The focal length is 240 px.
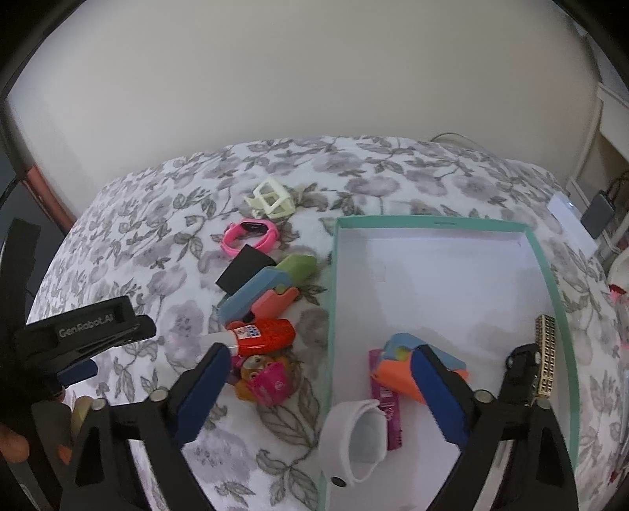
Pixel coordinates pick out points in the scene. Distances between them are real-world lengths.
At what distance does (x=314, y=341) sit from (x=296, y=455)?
0.321 feet

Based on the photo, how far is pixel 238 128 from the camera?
1.381ft

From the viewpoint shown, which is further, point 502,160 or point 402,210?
point 502,160

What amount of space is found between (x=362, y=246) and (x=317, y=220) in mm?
67

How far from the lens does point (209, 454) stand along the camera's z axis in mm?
151

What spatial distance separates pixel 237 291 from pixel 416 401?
16.2cm

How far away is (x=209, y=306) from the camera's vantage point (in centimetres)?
23.1

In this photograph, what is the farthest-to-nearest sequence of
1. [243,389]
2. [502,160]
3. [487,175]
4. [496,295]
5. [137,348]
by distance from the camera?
[502,160] → [487,175] → [137,348] → [496,295] → [243,389]

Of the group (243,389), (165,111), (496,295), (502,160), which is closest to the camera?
(243,389)

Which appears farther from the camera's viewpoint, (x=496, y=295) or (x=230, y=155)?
(x=230, y=155)

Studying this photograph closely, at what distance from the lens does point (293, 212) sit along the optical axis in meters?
0.286

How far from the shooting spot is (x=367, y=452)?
128mm

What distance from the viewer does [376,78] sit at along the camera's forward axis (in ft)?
0.980

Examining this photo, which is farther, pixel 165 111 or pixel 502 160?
pixel 165 111

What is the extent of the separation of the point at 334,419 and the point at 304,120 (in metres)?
0.467

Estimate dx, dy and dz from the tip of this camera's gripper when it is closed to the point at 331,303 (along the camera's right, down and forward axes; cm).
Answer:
(0.9, -1.6, 5.9)

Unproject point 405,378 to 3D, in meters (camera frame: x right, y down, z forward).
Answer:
(0.057, 0.067, 0.143)

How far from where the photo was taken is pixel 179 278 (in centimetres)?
25.7

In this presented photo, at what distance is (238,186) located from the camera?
333 millimetres

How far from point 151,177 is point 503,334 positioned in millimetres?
703

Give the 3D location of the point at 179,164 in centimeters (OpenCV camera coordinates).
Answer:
(-31.9, -25.6, 44.2)

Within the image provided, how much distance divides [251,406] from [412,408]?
0.421ft

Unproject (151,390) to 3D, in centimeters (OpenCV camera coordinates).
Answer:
(-17.2, 11.6, 18.6)

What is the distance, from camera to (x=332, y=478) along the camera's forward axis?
0.107m

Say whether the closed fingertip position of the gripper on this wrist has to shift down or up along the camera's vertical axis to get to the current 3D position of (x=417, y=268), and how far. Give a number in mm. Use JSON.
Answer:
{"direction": "up", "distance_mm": 45}

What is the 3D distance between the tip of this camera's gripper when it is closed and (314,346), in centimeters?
7.2

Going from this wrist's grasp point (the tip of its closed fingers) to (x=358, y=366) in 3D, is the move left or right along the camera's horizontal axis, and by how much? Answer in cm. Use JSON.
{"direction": "right", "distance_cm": 3.0}
